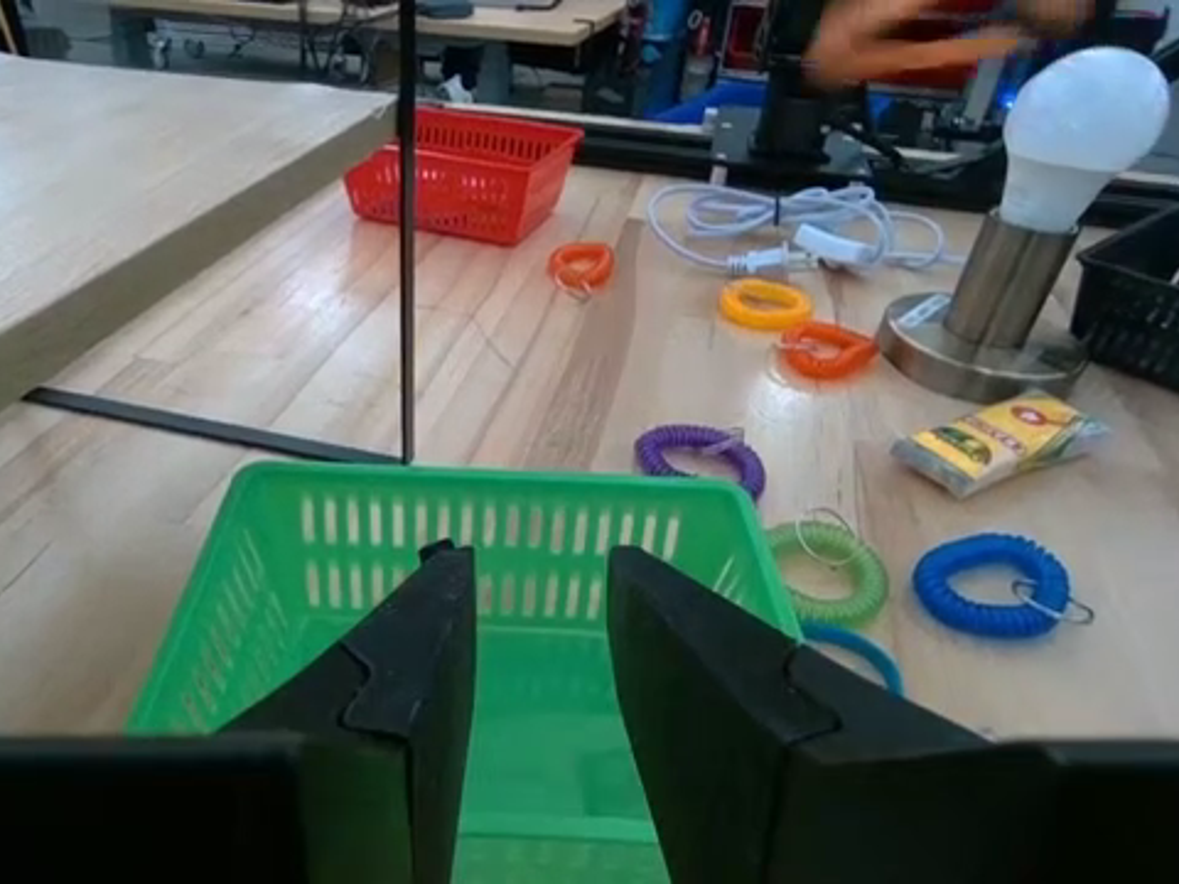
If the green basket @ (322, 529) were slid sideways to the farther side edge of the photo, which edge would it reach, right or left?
Right.
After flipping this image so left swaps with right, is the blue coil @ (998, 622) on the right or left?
Left.
